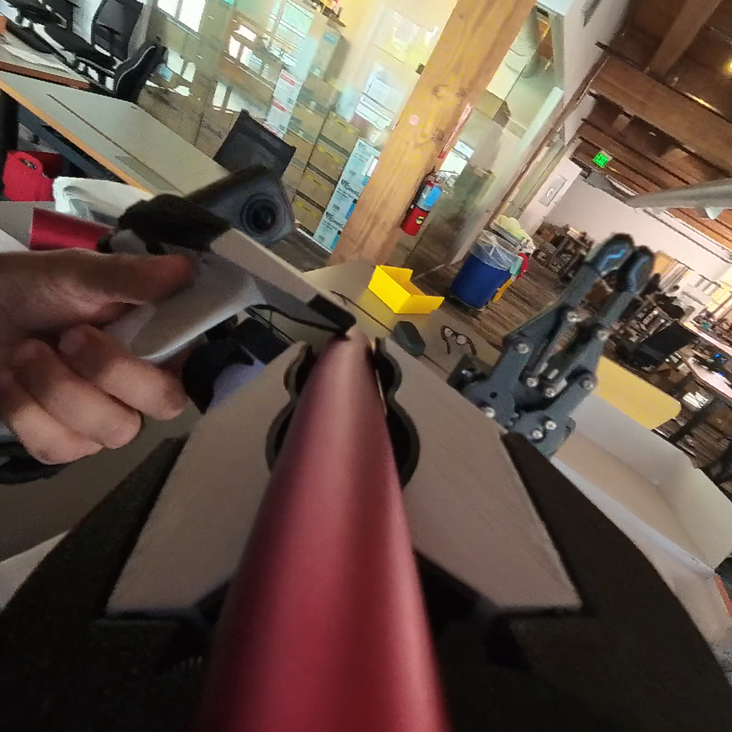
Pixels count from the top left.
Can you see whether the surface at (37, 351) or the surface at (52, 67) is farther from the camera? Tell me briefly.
The surface at (52, 67) is deeper.
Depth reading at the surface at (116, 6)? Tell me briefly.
It's about 4.458 m away.
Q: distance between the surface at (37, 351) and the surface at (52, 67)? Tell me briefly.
roughly 3.205 m
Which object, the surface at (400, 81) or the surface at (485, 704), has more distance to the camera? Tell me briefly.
That's the surface at (400, 81).
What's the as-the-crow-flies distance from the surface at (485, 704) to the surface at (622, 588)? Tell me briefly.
About 0.030 m apart.
